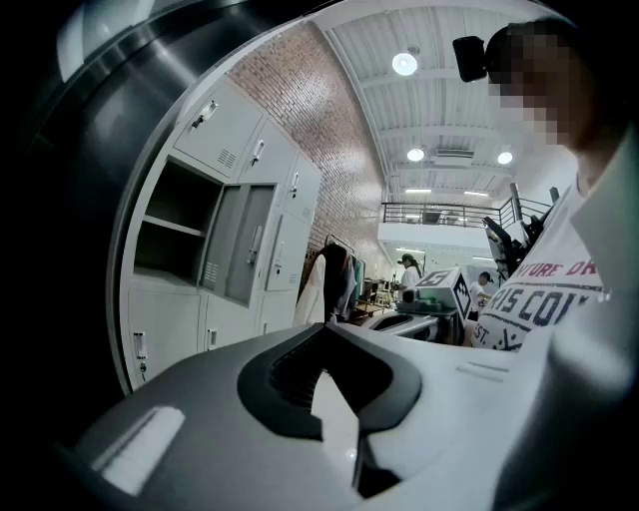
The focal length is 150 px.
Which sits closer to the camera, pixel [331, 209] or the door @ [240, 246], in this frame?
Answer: The door @ [240, 246].
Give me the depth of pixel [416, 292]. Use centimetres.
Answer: Roughly 20.4 cm.
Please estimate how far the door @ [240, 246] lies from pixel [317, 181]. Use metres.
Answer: Roughly 0.835 m.
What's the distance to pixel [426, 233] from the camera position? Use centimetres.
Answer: Roughly 470.4 cm.
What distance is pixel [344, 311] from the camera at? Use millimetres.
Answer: Roughly 1792 mm.
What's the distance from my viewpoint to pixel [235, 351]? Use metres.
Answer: Roughly 0.061 m.
